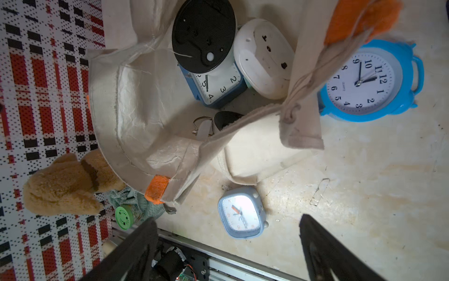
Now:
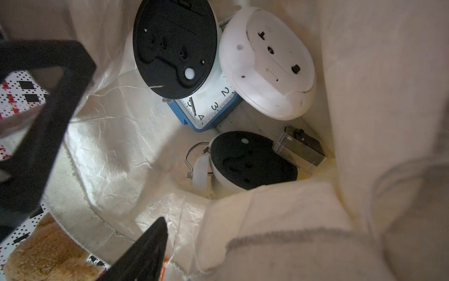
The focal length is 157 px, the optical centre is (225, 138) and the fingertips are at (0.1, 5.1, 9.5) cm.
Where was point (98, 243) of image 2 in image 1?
[118, 165]
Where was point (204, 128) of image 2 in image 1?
[211, 105]
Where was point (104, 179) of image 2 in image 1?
[131, 120]
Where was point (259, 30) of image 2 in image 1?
[263, 34]
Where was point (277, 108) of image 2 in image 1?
[265, 86]
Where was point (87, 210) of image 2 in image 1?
[114, 139]
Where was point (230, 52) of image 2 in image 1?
[241, 42]
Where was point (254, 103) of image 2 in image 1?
[250, 80]
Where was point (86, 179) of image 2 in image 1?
[120, 115]
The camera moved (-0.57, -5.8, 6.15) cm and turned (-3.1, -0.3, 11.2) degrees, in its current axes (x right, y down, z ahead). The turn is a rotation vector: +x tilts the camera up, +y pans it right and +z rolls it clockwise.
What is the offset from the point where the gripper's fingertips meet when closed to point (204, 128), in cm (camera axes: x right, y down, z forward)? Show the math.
Match in image 1: (211, 105)
Lens distortion: small, but non-square pixels can throw off triangulation
Depth by eye: about 25.6 cm
Right of the camera = (x - centre x) * depth / focal length = (204 - 225) * 25.6 / 157 = -3.4 cm
Down from the camera = (y - centre y) * depth / focal length = (128 - 138) * 25.6 / 157 = -1.6 cm
Offset = (right, down, depth) - fingertips = (-3.4, -1.6, 25.6) - (0.1, 5.1, 9.5) = (-3.5, -6.7, 16.1) cm
Between the fingers? no
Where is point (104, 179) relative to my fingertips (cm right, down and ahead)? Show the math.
Match in image 1: (131, 120)
Lens distortion: small, but non-square pixels can throw off triangulation
Depth by eye: about 20.7 cm
Right of the camera: about -16.0 cm
Down from the camera: about 5.0 cm
Offset = (right, down, depth) - fingertips = (-16.0, 5.0, 20.7) - (0.1, 5.1, 9.5) = (-16.1, -0.1, 11.2) cm
Between the fingers? no
